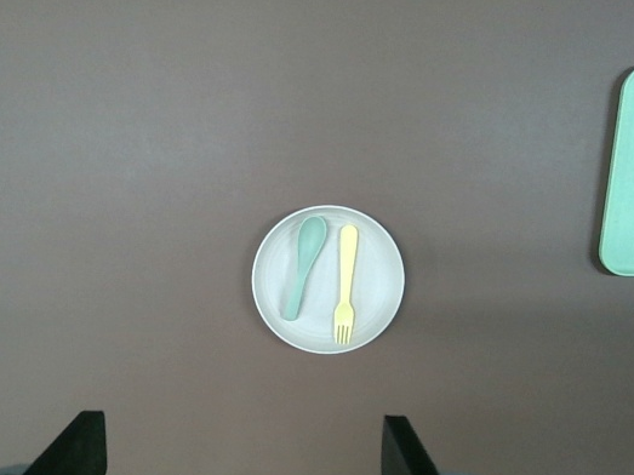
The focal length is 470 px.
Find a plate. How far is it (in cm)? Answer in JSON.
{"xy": [272, 287], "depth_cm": 64.4}
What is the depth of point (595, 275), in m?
0.62
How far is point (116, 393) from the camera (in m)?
0.68
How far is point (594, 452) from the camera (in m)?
0.66
